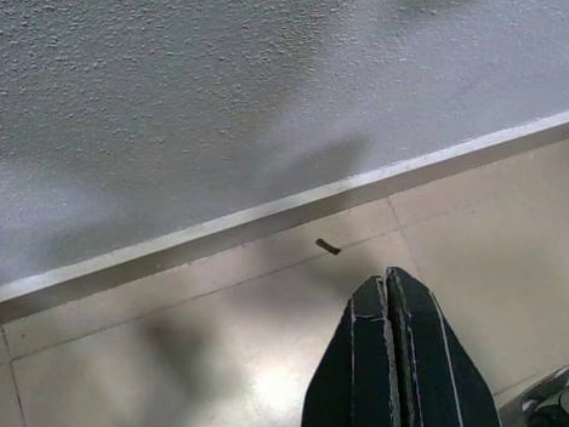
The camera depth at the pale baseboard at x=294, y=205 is 65.0 cm.
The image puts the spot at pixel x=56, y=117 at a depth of 31.3 cm.
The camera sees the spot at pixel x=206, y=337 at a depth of 68.5 cm.
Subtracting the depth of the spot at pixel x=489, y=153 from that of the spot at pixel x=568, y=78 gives -17.6 cm.
